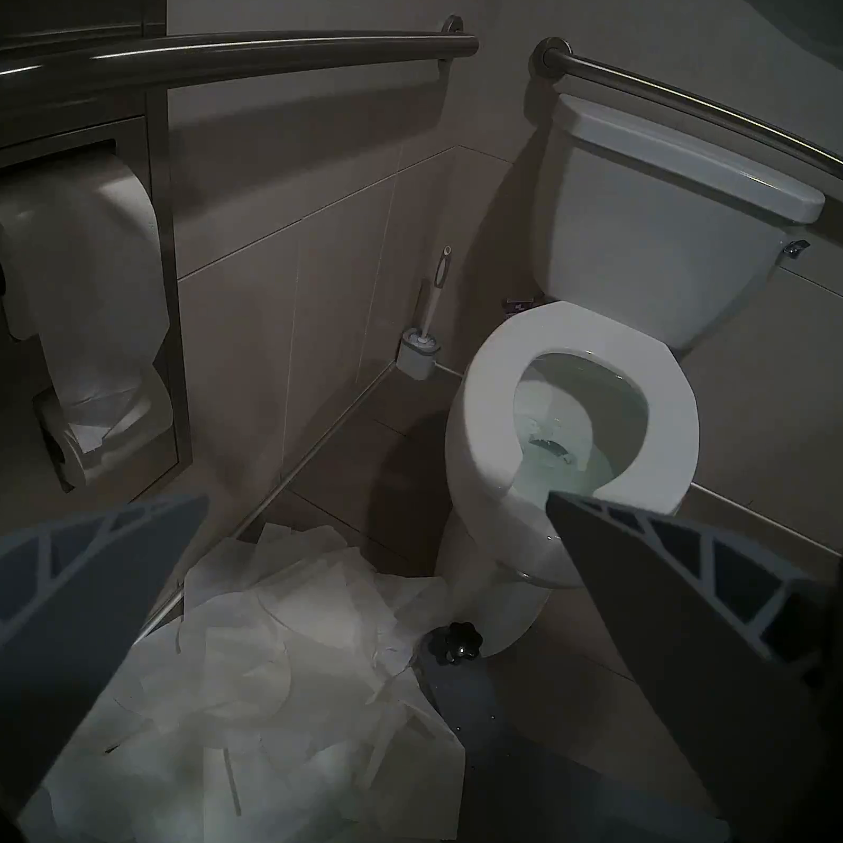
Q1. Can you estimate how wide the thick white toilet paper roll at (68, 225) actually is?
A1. 12.6 centimeters.

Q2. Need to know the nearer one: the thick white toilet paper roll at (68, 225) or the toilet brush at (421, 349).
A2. The thick white toilet paper roll.

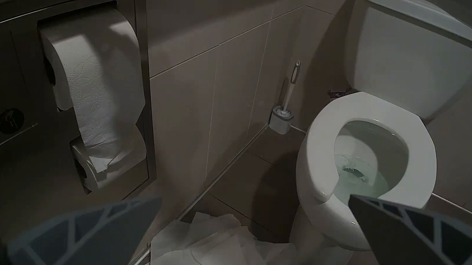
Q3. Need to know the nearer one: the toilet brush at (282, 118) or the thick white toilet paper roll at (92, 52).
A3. The thick white toilet paper roll.

